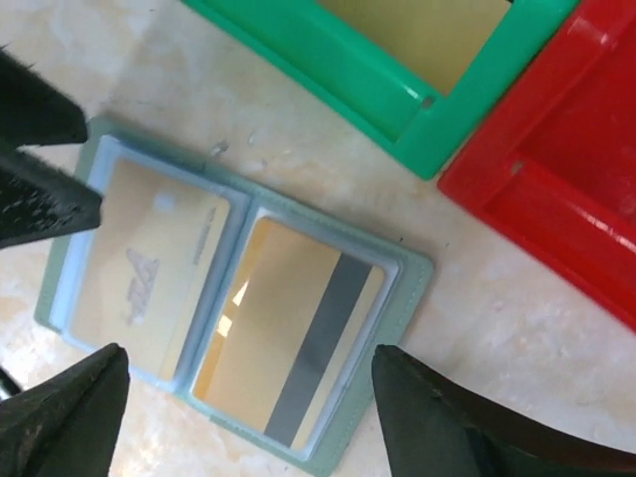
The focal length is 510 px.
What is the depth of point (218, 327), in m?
0.21
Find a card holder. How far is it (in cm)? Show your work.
Pixel: (249, 296)
Edge pixels: (173, 393), (265, 188)
Size in the image = √((265 − 173)² + (393 − 188)²) = 225 px
Real size ≈ 10.0 cm
Depth = focal length × real size ÷ size in the image = 510 × 10.0 ÷ 225 = 22.7 cm
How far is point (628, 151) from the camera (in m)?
0.16
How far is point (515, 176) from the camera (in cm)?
13.6
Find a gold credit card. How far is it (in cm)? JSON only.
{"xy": [157, 236], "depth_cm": 21.5}
